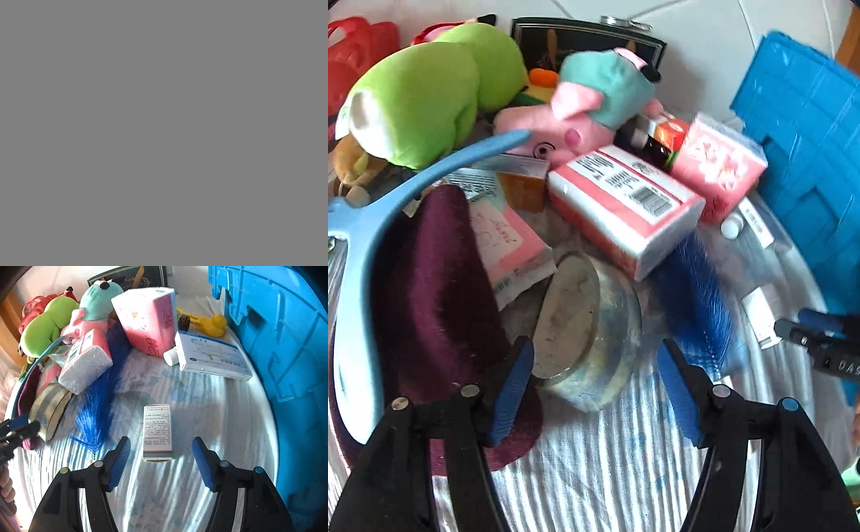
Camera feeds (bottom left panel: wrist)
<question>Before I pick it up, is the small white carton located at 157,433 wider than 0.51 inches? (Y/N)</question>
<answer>Y</answer>
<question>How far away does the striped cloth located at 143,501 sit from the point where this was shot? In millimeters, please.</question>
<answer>Approximately 119 millimeters.</answer>
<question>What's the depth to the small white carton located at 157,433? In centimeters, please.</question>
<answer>Around 12.4 centimeters.</answer>
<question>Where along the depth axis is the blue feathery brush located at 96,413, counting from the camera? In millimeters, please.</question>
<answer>146 millimeters, roughly.</answer>
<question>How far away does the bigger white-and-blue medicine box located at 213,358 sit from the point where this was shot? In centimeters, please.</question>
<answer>It's about 15.0 centimeters away.</answer>
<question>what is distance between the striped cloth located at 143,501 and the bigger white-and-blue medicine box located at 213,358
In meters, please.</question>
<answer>~0.203 meters</answer>
